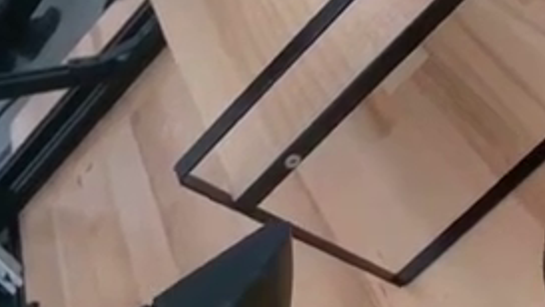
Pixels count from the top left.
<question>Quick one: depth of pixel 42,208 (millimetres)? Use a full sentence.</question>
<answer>Pixel 42,208 lies at roughly 782 mm from the camera.</answer>
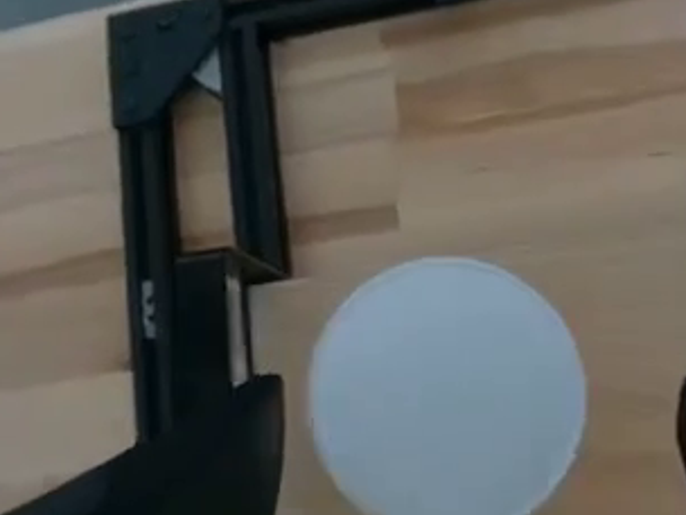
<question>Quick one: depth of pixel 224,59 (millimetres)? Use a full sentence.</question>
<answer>Pixel 224,59 lies at roughly 364 mm from the camera.</answer>
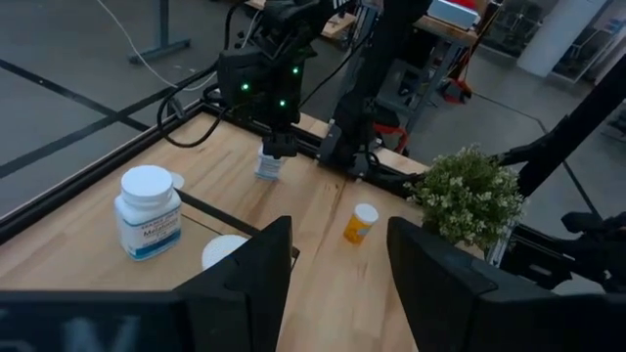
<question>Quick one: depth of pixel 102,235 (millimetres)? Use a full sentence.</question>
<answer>Pixel 102,235 lies at roughly 461 mm from the camera.</answer>
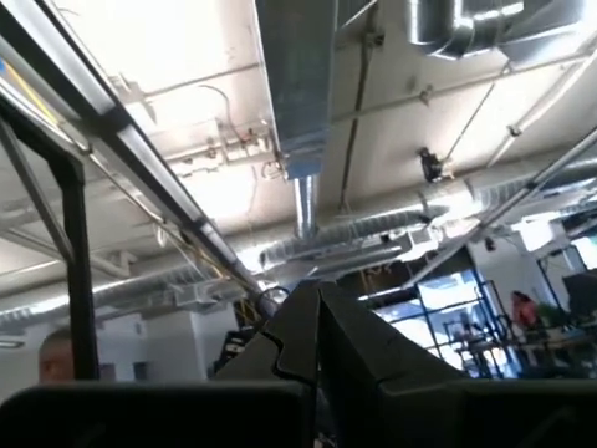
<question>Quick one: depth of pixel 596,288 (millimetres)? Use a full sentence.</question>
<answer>Pixel 596,288 lies at roughly 3347 mm from the camera.</answer>
